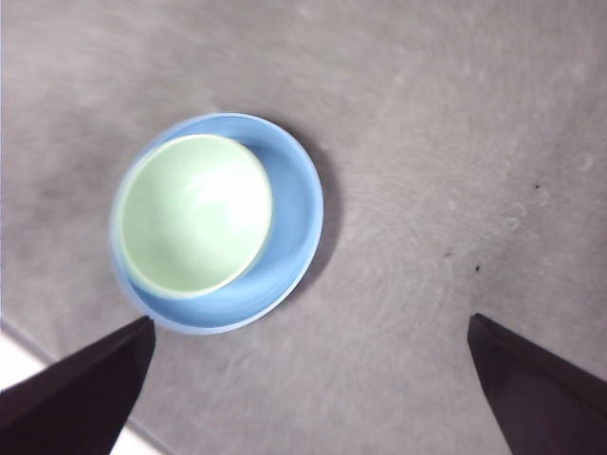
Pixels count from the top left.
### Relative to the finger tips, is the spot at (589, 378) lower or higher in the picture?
In the picture, the spot at (589, 378) appears lower than the finger tips.

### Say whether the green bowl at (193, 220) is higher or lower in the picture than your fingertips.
The green bowl at (193, 220) is higher in the picture.

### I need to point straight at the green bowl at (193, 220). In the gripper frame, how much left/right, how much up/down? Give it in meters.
The alignment correction needed for the green bowl at (193, 220) in the gripper's frame is 0.108 m to the left and 0.064 m down.

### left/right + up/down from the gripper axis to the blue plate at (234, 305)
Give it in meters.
Move 0.066 m to the left and 0.124 m down.

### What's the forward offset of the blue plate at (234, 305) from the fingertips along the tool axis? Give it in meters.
Approx. 0.213 m.

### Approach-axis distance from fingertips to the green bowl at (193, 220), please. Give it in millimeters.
Close to 263 mm.

